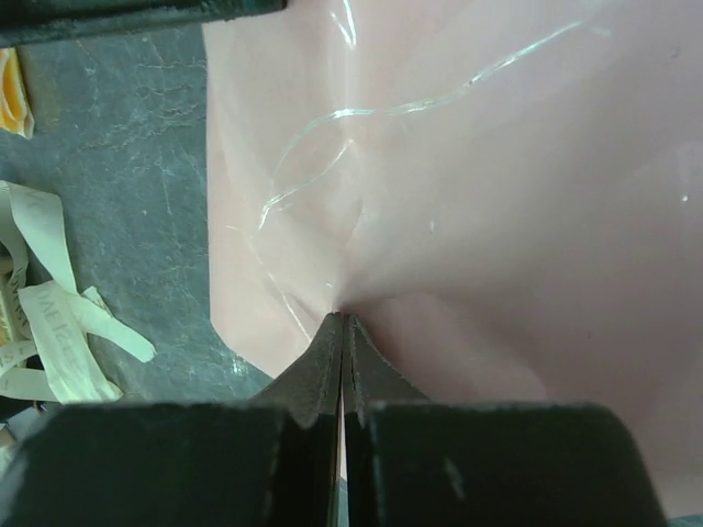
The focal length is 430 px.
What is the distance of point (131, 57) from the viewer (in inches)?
7.03

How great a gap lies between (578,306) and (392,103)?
0.07 metres

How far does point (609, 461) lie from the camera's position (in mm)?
31

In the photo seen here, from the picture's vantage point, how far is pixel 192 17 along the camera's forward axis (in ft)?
0.31

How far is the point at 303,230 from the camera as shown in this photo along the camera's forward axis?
5.86 inches

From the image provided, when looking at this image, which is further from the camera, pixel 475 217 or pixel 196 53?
pixel 196 53

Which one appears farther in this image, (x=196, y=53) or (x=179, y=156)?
(x=179, y=156)

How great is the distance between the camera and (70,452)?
0.104 ft

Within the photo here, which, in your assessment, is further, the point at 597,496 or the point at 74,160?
the point at 74,160

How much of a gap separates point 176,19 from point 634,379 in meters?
0.14

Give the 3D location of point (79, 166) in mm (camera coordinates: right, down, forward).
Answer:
(-153, -56, 241)

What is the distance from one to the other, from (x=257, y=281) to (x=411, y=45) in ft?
0.34

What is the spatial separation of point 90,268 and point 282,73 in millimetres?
221

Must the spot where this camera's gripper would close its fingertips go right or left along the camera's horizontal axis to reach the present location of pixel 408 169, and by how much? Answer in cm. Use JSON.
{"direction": "right", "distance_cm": 1.8}

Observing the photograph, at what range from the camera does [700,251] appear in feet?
0.30

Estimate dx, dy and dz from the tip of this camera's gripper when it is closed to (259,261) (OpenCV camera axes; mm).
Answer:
(-33, -22, 20)

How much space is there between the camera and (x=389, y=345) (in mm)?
142

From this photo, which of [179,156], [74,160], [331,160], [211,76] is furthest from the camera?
[74,160]

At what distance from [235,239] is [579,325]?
0.417ft

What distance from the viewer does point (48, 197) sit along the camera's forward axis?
26.6 cm

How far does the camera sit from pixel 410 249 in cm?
12.6

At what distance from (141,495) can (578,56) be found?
0.10 meters

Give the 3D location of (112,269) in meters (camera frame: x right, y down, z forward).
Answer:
(-0.147, 0.003, 0.265)

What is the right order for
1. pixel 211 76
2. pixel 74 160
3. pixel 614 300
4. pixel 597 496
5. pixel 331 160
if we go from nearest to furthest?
pixel 597 496
pixel 614 300
pixel 331 160
pixel 211 76
pixel 74 160

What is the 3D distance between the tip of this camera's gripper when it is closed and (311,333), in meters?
0.02

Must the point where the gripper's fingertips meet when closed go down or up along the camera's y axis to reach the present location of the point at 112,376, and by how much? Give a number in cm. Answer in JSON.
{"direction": "down", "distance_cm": 6.7}

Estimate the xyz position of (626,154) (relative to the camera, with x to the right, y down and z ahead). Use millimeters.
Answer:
(60, -24, 92)
